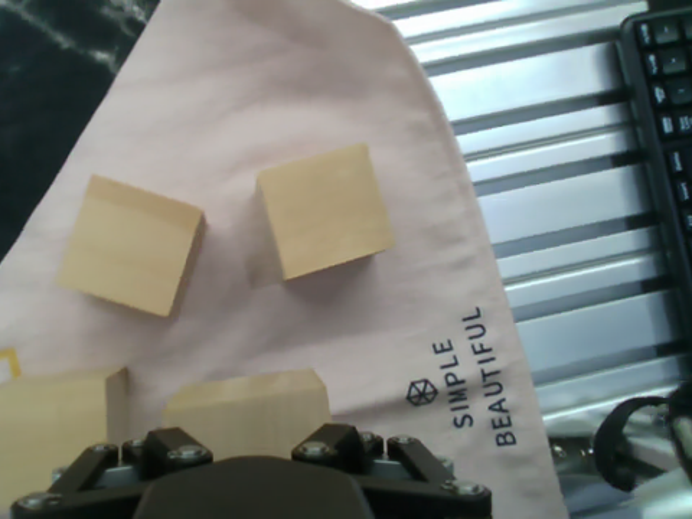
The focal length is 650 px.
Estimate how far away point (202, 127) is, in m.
0.40
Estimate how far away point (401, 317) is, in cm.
38.9
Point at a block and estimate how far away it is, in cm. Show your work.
Location: (322, 196)
Endpoints: (272, 226), (380, 195)
Size in the image = √((380 - 272)² + (226 - 195)²) = 112 px
Physical size ≈ 5.9 cm
Depth = focal length · physical size / size in the image = 650 · 5.9 / 112 = 34.2 cm
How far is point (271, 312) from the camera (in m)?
0.39
